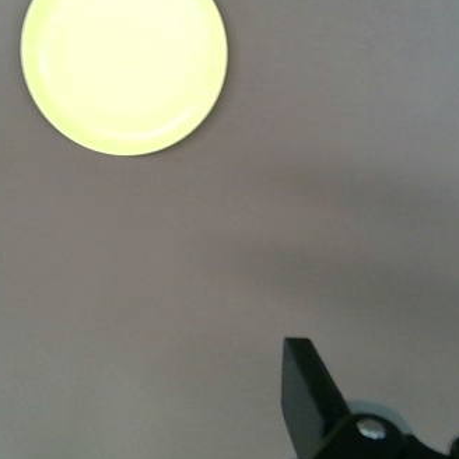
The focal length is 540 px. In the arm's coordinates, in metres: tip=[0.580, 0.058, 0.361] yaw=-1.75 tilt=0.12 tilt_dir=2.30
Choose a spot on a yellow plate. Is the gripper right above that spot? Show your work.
Yellow plate: at (123, 46)
Going straight down, the gripper lands at: (178, 138)
Offset right in the image ~ -0.050 m
Offset up in the image ~ 0.084 m
Image right, in the arm's axes = (cos(yaw), sin(yaw)) = (cos(-1.75), sin(-1.75)) = (-0.178, -0.984)
Image up, in the arm's axes = (-sin(yaw), cos(yaw)) = (0.984, -0.178)
Move = offset right * image right + offset up * image up = -0.050 * (-0.178, -0.984) + 0.084 * (0.984, -0.178) = (0.092, 0.034) m
Goal = tip + move = (0.580, 0.058) + (0.092, 0.034) = (0.672, 0.092) m
Length of the move = sqrt(0.092**2 + 0.034**2) = 0.098 m
Lined up (within 0.02 m)? 0.098 >= 0.02, so no
